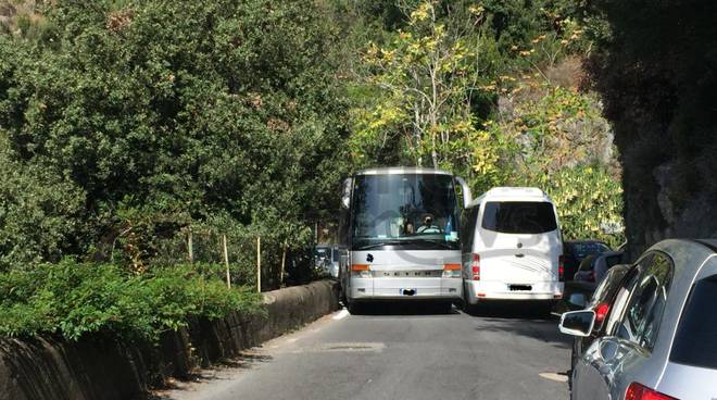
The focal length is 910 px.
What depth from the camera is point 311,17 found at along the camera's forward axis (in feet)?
77.9

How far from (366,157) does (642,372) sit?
31267 millimetres

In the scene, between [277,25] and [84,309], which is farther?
[277,25]

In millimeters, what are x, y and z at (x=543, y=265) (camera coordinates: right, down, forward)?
(4045, 1435, 19922)

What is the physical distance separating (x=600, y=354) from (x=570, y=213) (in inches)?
1489

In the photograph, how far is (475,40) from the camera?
41.3 m

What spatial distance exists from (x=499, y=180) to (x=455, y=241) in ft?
45.8

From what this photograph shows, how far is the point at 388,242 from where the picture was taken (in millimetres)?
20031

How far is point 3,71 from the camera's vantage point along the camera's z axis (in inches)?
771

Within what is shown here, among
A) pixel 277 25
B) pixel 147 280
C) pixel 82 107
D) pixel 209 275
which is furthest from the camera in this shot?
pixel 277 25

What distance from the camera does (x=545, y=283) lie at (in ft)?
65.3

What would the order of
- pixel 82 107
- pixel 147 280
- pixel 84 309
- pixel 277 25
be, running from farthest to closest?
pixel 277 25 > pixel 82 107 > pixel 147 280 > pixel 84 309

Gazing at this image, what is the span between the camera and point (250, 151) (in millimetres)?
19859

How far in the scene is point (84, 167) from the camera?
1877cm

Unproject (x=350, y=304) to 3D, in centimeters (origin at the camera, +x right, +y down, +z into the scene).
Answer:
(-19, 247, 2145)

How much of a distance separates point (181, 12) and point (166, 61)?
1.28m

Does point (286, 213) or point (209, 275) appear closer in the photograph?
point (209, 275)

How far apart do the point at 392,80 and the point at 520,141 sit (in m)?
13.2

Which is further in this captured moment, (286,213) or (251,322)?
(286,213)

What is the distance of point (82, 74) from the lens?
18.9 metres

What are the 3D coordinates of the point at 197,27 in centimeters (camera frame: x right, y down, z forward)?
(-359, -383, 2030)

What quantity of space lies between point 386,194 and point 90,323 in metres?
13.7

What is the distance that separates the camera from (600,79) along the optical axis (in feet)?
65.2
